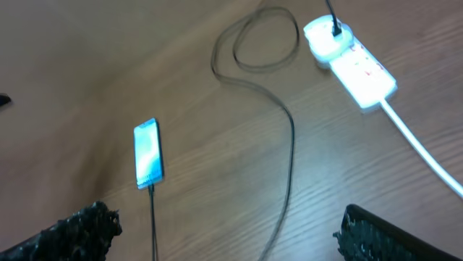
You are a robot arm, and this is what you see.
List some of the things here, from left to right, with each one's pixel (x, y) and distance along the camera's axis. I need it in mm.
1. smartphone: [149, 167], 543 mm
2. black cable: [244, 24], 596 mm
3. white plug adapter: [325, 47], 410 mm
4. black cable: [336, 30], 403 mm
5. white power strip: [365, 79], 388 mm

